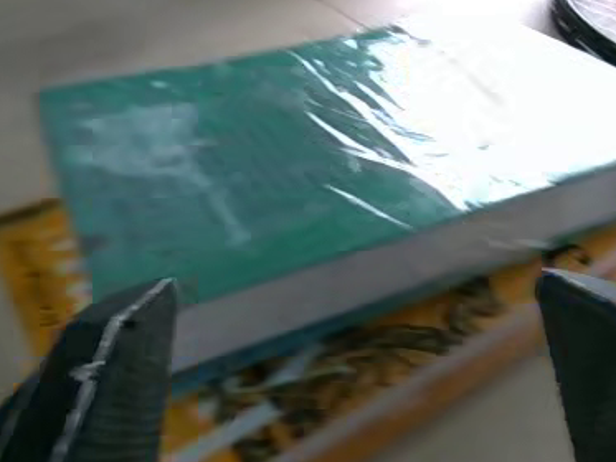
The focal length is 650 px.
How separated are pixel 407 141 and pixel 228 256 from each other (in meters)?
0.084

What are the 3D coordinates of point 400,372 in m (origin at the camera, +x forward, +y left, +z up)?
(0.198, -0.028, -0.043)

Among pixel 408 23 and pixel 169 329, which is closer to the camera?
pixel 169 329

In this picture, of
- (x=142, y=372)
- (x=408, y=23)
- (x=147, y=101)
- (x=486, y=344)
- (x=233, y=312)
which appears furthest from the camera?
(x=408, y=23)

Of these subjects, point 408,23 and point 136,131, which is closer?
point 136,131

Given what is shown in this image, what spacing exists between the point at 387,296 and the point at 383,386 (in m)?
0.029

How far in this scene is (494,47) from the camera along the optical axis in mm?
296

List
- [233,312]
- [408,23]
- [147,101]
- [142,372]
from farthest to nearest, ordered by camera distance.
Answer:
[408,23]
[147,101]
[233,312]
[142,372]

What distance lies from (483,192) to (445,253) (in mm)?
24

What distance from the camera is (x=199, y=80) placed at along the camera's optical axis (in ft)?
0.884

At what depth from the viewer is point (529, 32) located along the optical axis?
31.0 cm

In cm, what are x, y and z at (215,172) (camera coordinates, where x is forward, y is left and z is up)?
(21.9, 3.1, 2.0)

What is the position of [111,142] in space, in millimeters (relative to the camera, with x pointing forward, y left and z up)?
(234, 71, 32)

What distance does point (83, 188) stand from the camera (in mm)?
214

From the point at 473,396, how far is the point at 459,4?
32.8 cm

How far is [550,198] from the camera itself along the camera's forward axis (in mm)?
219

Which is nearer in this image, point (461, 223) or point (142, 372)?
point (142, 372)

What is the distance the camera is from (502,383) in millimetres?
231

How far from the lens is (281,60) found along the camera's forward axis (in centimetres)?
28.3

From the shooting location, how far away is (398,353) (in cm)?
20.2

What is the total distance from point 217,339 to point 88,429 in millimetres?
119

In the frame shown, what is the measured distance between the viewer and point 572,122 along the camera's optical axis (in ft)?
0.810

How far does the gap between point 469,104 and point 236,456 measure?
159mm
